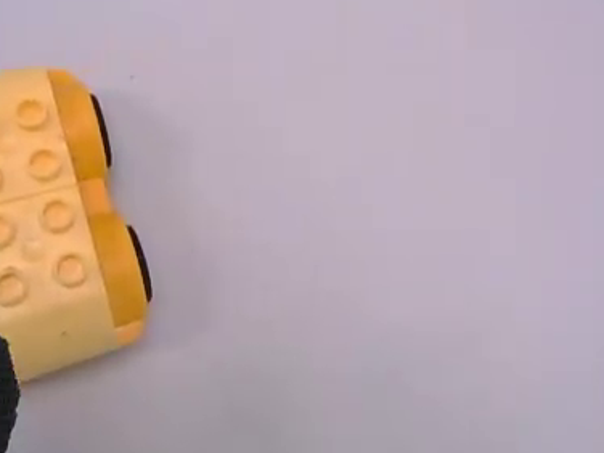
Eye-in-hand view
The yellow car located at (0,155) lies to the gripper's left.
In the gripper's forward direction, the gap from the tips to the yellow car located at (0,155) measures 88 mm.
